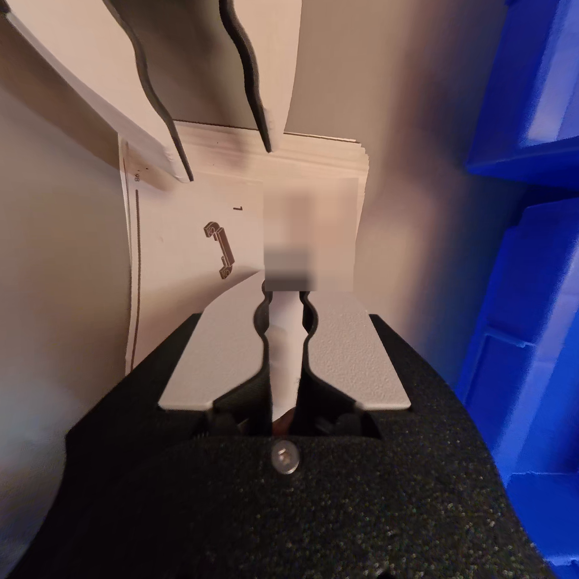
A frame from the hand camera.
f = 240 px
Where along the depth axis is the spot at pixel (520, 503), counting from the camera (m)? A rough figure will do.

About 0.17 metres

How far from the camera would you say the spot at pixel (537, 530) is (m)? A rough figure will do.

About 0.16 metres

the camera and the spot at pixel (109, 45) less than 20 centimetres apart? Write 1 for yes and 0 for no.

1

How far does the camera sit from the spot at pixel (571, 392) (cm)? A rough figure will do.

About 18 centimetres

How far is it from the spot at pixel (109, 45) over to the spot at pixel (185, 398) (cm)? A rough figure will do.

About 10 centimetres

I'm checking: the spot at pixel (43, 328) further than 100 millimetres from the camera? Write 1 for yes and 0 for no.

1

